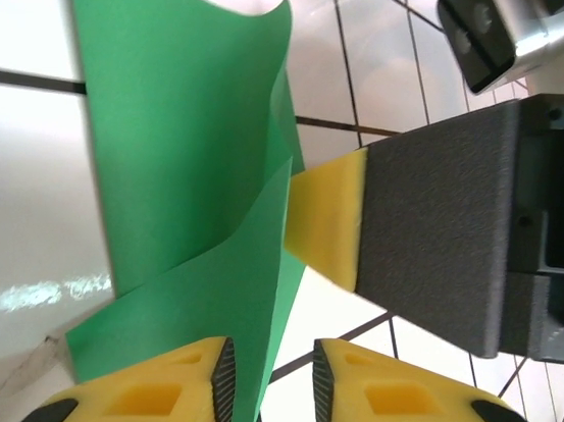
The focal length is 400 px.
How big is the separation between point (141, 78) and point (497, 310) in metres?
0.12

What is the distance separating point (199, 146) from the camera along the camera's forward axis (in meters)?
0.14

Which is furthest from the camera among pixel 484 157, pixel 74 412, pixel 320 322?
pixel 320 322

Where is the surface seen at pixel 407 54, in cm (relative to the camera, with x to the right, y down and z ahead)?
(8.8, -11.0, 28.5)

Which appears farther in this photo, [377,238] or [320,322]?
[320,322]

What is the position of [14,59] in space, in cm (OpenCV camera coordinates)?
(-6.8, -3.8, 9.9)

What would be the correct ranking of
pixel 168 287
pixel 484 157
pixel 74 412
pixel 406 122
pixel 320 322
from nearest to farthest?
pixel 74 412 < pixel 484 157 < pixel 168 287 < pixel 320 322 < pixel 406 122

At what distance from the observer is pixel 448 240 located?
0.09 m

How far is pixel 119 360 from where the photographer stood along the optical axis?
10.4cm

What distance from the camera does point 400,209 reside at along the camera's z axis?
0.10m

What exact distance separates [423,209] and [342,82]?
0.14 meters

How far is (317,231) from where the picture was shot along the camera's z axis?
10.7 centimetres

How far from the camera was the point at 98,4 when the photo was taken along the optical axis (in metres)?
0.11

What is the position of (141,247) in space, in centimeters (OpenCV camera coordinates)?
(-4.1, 1.1, 11.7)

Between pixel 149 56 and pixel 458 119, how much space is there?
3.67 inches

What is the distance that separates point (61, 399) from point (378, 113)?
21.7 cm

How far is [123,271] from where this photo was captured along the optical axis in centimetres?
11.2

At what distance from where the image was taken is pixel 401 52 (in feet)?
0.91

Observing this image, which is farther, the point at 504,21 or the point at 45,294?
the point at 504,21

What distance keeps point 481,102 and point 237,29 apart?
33.0 centimetres

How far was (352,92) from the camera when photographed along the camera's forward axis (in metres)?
0.22

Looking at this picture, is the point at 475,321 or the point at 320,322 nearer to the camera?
the point at 475,321

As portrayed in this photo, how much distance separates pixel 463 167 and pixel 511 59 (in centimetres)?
6.5
